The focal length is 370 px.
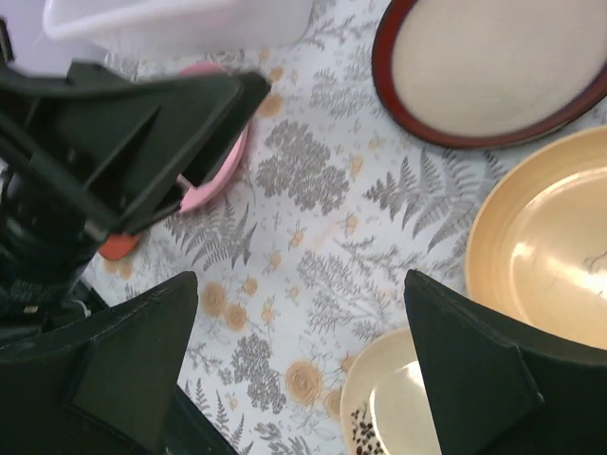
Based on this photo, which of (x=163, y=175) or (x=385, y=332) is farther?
(x=385, y=332)

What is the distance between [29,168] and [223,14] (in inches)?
11.21

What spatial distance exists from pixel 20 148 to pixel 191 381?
346 mm

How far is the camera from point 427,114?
13.29 inches

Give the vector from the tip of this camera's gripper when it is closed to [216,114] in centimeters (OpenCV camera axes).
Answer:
(-3.5, -6.8, 0.5)

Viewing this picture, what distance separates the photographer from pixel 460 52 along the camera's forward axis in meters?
0.33

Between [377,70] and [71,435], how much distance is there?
35.7cm

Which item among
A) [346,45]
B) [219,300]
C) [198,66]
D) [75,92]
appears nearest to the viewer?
[75,92]

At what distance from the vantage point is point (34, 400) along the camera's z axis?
0.196 ft

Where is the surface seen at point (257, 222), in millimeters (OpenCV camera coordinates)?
(-52, -11, 422)

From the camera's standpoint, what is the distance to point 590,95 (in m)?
0.27

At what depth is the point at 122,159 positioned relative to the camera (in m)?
0.16

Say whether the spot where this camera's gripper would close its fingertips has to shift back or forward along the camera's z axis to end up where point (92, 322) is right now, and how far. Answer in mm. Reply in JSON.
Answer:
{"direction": "back", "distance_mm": 57}

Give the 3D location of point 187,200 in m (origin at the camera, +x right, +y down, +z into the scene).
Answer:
(-0.145, -0.039, 0.463)

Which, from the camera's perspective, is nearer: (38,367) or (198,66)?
(38,367)

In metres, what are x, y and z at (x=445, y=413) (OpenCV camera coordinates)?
(0.041, 0.052, 0.106)

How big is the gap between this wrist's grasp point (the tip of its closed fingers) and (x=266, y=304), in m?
0.26

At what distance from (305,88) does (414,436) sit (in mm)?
358

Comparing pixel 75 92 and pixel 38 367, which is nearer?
pixel 38 367

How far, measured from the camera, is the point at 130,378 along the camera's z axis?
9.2 centimetres

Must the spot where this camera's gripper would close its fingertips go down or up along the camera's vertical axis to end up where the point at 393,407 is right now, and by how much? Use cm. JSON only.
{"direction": "down", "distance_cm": 12.9}

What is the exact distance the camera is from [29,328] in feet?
0.84

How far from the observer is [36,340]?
0.258ft

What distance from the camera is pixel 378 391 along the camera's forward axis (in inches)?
12.58

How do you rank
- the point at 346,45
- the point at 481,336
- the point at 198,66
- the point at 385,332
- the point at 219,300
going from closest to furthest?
the point at 481,336
the point at 385,332
the point at 346,45
the point at 219,300
the point at 198,66

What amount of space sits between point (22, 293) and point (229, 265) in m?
0.23

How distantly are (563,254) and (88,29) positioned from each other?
0.56 m
